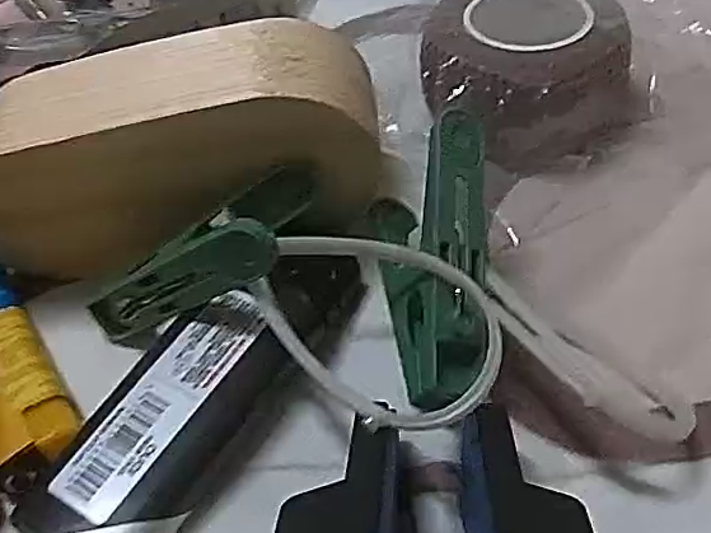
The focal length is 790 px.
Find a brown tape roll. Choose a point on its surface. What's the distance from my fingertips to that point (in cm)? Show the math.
Where the fingertips would meet: pixel (433, 445), depth ≈ 12.9 cm
Brown tape roll: pixel (517, 50), depth ≈ 16.1 cm
Ahead = object depth - fingertip depth = 16.1 - 12.9 = 3.2 cm
Right of the fingertips ≈ 1.8 cm
Down from the fingertips ≈ -7.4 cm
Straight-line distance = sqrt(ahead^2 + right^2 + down^2) = sqrt(3.2^2 + 1.8^2 + (-7.4)^2) = 8.3 cm
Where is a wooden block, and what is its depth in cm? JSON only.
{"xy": [92, 159], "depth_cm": 13.4}
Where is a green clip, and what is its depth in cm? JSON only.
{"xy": [233, 244], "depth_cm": 13.4}
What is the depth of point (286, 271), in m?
0.140
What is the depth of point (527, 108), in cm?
15.8
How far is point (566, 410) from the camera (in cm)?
12.4
